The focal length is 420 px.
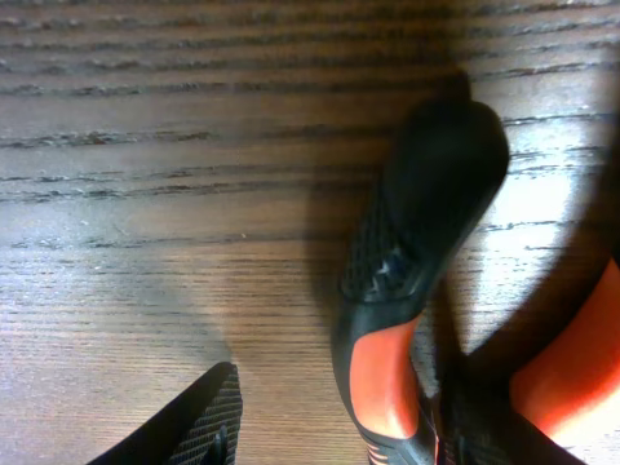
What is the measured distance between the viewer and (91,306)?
0.09m

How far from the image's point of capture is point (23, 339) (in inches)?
3.94

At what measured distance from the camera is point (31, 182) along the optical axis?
70 mm

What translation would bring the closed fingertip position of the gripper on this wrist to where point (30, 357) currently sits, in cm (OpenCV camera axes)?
(-7.4, -0.4, 1.1)

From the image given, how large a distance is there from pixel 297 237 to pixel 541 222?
3.9cm

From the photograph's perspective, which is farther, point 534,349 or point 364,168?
point 534,349

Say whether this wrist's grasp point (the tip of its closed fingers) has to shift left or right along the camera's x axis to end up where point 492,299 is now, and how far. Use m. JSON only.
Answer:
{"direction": "right", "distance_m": 0.027}

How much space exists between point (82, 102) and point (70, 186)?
16mm

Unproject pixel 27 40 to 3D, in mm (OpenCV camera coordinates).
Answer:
(-35, -24, 54)

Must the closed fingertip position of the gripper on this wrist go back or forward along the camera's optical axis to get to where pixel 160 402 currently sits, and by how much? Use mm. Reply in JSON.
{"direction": "forward", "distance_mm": 20}

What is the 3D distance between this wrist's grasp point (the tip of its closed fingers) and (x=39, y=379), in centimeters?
7.8

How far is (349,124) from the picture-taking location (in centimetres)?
5.7

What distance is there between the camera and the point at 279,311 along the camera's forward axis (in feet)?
0.28

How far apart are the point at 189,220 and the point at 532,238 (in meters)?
0.06

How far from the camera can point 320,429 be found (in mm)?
116

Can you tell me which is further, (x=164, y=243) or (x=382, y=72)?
(x=164, y=243)

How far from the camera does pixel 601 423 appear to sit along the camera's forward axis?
0.07m

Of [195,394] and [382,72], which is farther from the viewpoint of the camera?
[195,394]

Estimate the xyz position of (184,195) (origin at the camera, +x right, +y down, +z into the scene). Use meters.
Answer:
(-0.020, -0.006, 0.068)

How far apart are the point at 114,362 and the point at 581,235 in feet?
0.34

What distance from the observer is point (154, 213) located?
0.07 metres

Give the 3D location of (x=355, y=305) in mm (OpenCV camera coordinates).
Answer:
(7, 11, 64)

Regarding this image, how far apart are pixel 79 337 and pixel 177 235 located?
44 millimetres

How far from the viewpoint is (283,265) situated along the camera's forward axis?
0.08 m

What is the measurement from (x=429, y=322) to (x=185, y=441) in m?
0.05
